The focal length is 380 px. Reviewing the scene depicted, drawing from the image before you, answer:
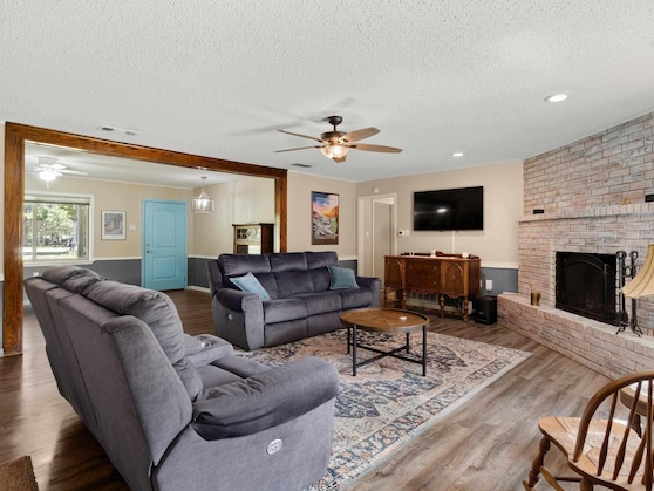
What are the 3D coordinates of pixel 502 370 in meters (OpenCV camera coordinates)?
(1.56, 1.12, 3.37)

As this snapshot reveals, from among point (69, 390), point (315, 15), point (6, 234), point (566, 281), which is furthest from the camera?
point (566, 281)

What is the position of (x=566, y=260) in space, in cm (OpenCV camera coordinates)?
(280, 18, 442)

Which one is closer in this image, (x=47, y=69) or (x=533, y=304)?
(x=47, y=69)

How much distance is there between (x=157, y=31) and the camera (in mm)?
2099

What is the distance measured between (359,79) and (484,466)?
2543mm

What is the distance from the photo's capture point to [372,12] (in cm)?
192

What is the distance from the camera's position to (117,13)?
1940mm

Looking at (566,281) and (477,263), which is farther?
(477,263)

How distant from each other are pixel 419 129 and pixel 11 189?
4.17 m

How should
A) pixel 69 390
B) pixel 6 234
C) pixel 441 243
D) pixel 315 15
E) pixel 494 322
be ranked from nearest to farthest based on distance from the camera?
pixel 315 15 < pixel 69 390 < pixel 6 234 < pixel 494 322 < pixel 441 243

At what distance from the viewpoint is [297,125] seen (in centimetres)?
387

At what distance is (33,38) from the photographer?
2.18 m

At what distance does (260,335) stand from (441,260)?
303 centimetres

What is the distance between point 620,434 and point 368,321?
1.94 m

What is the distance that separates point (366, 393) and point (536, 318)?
2650 millimetres

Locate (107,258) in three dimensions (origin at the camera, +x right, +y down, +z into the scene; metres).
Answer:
(-4.31, 0.25, 7.39)

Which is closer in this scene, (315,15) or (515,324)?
(315,15)

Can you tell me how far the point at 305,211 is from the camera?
6721mm

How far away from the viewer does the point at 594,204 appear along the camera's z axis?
4.10 m

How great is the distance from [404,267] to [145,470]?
5202 mm

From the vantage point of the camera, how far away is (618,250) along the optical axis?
3.64m

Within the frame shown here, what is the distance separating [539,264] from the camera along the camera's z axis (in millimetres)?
4900
